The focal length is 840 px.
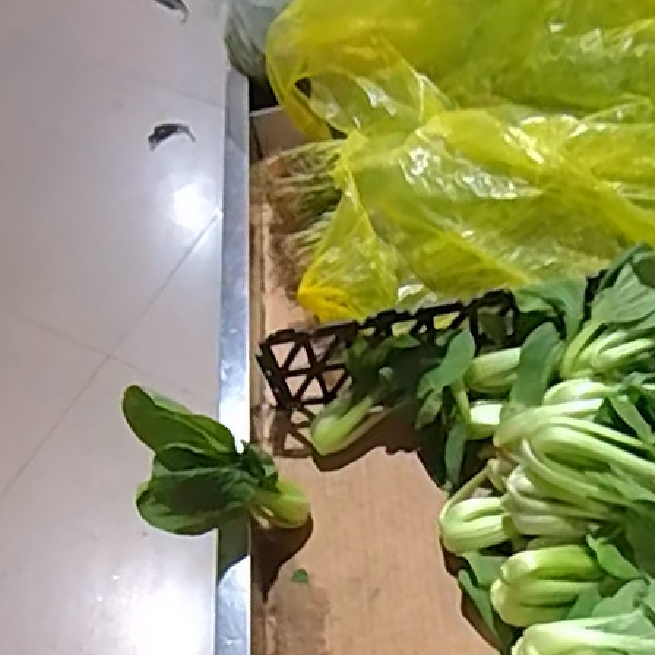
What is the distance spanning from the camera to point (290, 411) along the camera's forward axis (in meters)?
0.746

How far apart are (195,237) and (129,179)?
0.294 metres

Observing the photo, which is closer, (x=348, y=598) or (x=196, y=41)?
(x=348, y=598)

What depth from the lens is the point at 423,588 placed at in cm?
62.4

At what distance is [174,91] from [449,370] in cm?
152.3

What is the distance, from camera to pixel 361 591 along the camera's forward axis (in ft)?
2.073

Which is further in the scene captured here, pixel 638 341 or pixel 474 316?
pixel 474 316

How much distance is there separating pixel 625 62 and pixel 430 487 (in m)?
0.355

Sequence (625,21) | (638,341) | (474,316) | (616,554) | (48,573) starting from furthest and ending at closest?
1. (48,573)
2. (625,21)
3. (474,316)
4. (638,341)
5. (616,554)

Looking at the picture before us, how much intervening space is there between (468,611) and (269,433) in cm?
23.1

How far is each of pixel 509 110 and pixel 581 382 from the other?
27.3cm

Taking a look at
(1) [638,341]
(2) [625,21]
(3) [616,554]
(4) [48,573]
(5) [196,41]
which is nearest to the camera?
(3) [616,554]

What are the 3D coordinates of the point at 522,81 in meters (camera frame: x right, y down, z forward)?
(0.154, -0.195, 0.763)

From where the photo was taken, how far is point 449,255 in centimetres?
75.0

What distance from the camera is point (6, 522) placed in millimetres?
1376

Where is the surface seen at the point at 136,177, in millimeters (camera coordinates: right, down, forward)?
(-438, -333, 1946)

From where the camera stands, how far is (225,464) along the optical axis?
23.80 inches

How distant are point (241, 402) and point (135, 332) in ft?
3.185

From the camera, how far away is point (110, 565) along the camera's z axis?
1.357 m

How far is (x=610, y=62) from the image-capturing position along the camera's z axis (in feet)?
2.370

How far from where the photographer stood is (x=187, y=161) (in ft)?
6.290

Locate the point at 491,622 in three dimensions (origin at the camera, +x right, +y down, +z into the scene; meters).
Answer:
(0.115, 0.207, 0.583)
